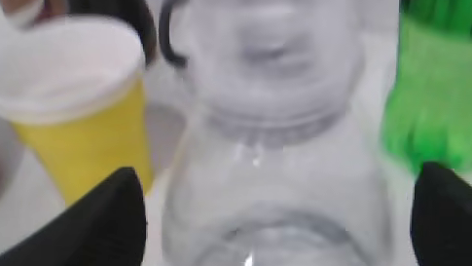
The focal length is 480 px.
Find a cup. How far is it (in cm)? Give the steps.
Location: (91, 112)
Opposite edges: (9, 122), (144, 96)
Apparent size = √((144 - 9)² + (122 - 96)²) = 137 px
Actual size ≈ 5.5 cm
Depth = focal length × actual size / apparent size = 480 × 5.5 / 137 = 19.3 cm
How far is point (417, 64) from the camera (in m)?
0.211
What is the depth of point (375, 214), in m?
0.208
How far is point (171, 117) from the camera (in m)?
0.267
